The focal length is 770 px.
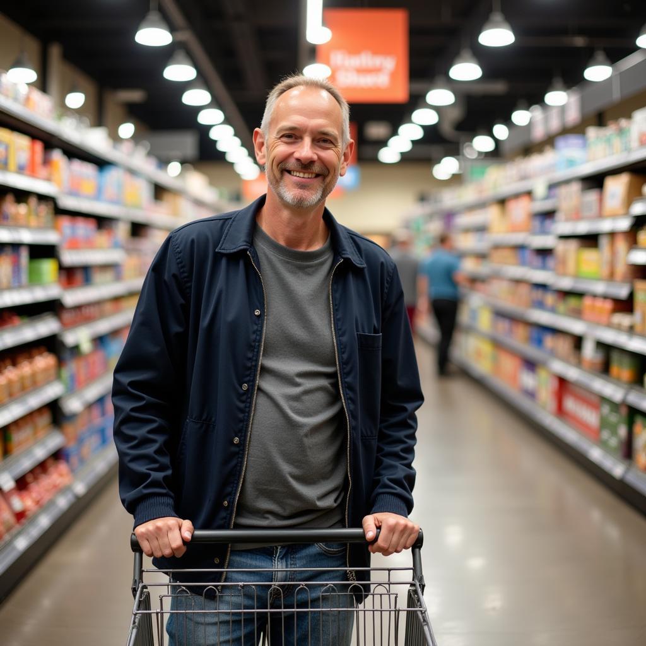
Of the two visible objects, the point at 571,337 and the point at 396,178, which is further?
the point at 396,178

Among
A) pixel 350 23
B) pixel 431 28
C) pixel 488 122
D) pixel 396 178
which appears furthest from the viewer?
pixel 396 178

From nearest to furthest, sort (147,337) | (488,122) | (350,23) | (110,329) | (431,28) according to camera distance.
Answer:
(147,337) → (110,329) → (350,23) → (431,28) → (488,122)

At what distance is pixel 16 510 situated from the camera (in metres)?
4.03

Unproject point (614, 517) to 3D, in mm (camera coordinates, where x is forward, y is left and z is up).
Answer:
(4902, -1866, -1247)

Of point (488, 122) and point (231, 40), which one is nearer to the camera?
point (231, 40)

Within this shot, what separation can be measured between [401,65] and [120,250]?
3159 millimetres

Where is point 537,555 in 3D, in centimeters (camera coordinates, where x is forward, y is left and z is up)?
(431, -121, -131)

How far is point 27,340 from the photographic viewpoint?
13.9 feet

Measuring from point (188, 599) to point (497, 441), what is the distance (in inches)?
220

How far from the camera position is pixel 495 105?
19375 millimetres

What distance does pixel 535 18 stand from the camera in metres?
11.9

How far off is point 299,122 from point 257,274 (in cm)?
36

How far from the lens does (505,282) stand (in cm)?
926

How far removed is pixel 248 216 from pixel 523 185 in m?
6.94

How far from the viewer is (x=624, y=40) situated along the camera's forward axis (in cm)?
1277

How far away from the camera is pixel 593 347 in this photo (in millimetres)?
5980

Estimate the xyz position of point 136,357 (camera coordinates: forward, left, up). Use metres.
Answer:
(1.73, 0.42, -0.08)

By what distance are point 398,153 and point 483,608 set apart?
20.5 meters

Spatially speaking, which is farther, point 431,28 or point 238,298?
point 431,28

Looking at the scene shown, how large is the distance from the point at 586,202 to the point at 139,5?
7.66 metres

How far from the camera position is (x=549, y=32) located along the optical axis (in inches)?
521

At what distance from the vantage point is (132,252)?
741 centimetres
